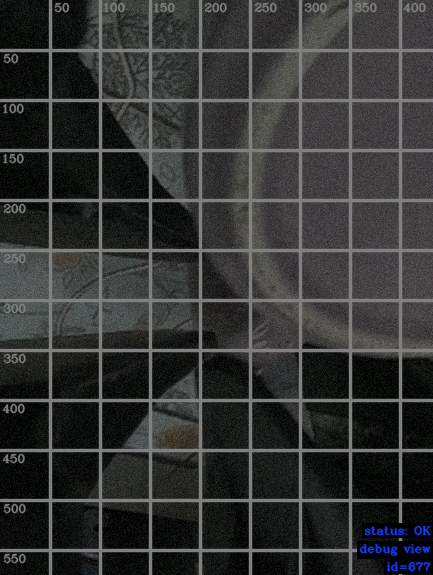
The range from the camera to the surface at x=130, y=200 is 10 cm.
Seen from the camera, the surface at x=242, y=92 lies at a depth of 9 cm.
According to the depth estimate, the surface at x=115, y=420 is 9 cm from the camera.
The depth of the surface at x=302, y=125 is 9 cm.
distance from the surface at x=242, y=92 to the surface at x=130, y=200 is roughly 2 cm
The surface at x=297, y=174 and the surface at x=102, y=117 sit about 3 cm from each other.
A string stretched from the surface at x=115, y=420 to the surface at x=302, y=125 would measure 5 cm.
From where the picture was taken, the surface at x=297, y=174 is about 10 cm away.
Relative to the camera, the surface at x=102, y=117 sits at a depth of 9 cm.
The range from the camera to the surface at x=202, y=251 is 13 cm.
